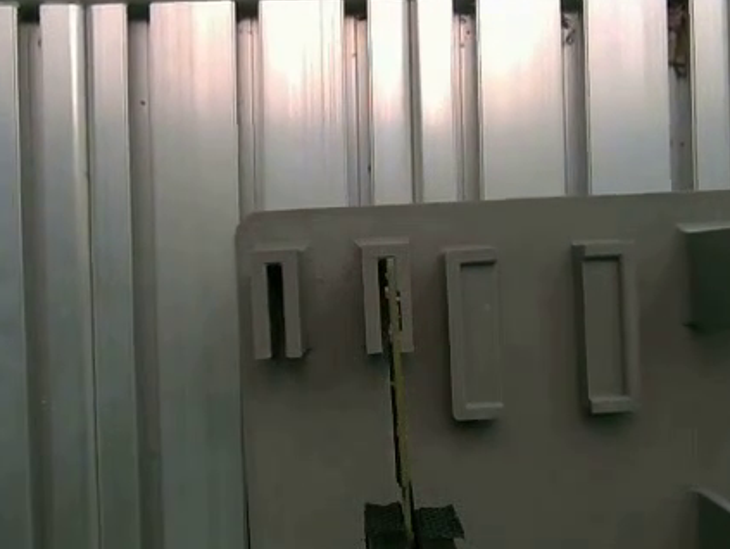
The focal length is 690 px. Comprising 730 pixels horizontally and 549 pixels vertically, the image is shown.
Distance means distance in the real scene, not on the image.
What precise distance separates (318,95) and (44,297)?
0.124 metres

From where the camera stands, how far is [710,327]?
0.239 m

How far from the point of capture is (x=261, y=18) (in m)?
0.248

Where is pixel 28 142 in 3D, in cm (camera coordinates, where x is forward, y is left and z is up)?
(25.0, 12.4, 4.9)

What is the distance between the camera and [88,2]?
0.817 ft

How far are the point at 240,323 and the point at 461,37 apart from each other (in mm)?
133

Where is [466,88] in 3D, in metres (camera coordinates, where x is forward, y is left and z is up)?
(0.252, -0.038, 0.069)

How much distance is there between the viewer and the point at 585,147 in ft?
0.823

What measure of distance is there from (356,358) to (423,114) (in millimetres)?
91

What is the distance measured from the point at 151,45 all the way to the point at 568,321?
18.2cm

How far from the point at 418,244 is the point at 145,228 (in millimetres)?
100

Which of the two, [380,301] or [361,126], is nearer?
[380,301]

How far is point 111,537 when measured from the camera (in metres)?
0.248

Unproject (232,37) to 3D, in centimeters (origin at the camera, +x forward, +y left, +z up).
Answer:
(24.8, 4.8, 8.6)

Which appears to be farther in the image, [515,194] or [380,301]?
[515,194]

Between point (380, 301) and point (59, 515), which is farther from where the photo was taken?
point (59, 515)

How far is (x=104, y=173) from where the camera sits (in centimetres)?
24.9

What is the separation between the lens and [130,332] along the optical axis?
0.815 feet

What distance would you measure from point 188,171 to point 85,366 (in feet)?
0.264

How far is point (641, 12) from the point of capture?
24.9cm

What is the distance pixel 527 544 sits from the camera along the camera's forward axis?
24.4 cm
